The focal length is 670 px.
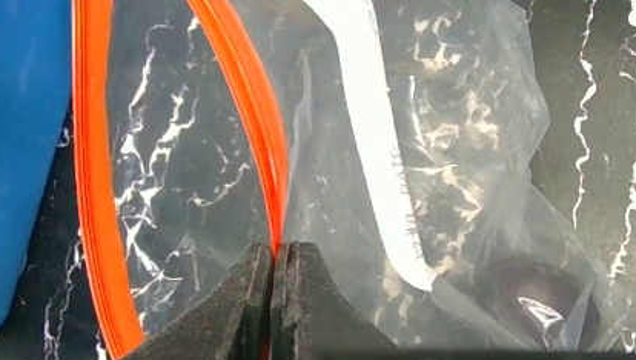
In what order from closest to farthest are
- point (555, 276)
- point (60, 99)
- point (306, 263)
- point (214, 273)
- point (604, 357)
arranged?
point (604, 357) → point (306, 263) → point (555, 276) → point (214, 273) → point (60, 99)

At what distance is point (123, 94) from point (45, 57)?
62 millimetres

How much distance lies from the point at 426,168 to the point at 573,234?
0.295 ft

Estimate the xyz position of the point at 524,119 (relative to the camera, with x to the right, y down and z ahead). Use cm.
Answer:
(12.0, -3.5, 38.9)

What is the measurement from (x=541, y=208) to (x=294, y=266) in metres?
0.280

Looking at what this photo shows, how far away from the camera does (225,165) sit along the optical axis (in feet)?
1.512

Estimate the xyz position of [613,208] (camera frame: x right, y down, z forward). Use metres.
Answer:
(0.160, 0.015, 0.360)

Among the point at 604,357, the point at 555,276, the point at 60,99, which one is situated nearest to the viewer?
the point at 604,357

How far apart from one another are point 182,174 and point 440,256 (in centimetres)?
19.5

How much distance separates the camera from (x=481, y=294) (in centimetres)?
36.8

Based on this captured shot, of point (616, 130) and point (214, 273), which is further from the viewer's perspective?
point (214, 273)

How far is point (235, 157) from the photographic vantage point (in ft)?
1.506

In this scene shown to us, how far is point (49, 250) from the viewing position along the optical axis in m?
0.501

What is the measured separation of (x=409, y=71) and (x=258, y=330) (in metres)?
0.320

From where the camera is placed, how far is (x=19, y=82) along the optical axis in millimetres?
463

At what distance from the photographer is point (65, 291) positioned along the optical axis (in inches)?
19.09

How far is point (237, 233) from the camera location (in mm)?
444

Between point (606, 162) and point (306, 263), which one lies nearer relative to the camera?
point (306, 263)

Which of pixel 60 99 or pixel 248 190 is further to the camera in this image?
pixel 60 99

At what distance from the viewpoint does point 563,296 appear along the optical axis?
1.170 feet

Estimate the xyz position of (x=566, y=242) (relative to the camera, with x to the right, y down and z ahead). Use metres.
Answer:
(0.135, 0.034, 0.364)

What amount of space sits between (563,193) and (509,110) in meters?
0.058

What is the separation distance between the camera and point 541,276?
362mm
